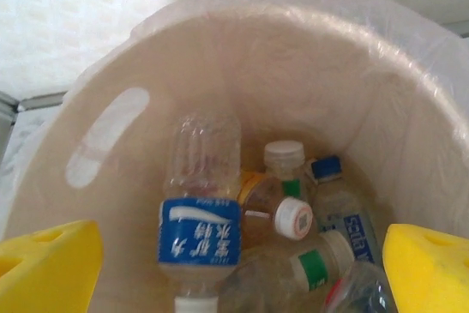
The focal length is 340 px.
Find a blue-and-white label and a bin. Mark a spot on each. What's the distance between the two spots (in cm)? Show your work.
Blue-and-white label: at (200, 229), depth ~ 23.4 cm
Bin: at (335, 69), depth ~ 22.5 cm
Offset in the image plane ~ 14.3 cm
Depth offset = 23.4 - 22.5 = 0.9 cm
Total distance = sqrt(offset in the image plane**2 + depth offset**2) = sqrt(14.3**2 + 0.9**2) = 14.3 cm
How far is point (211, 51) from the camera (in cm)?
25.0
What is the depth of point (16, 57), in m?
0.60
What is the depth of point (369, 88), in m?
0.21
